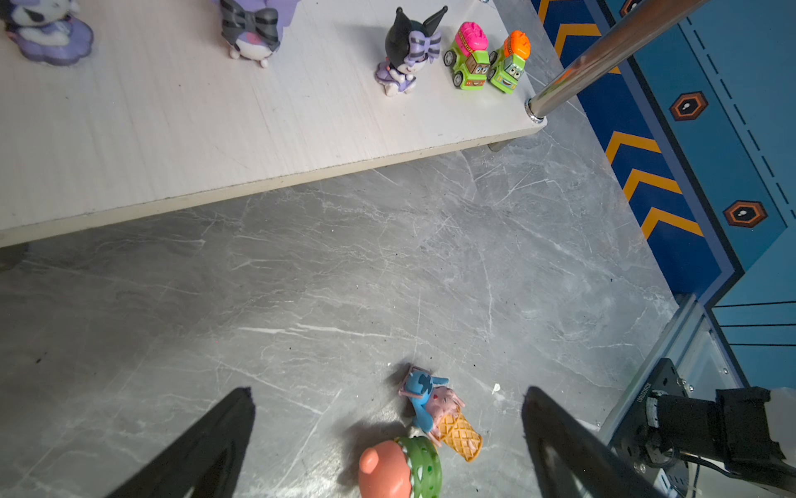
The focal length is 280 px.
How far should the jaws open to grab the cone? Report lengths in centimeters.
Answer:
2.3
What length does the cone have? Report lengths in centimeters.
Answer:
3.9
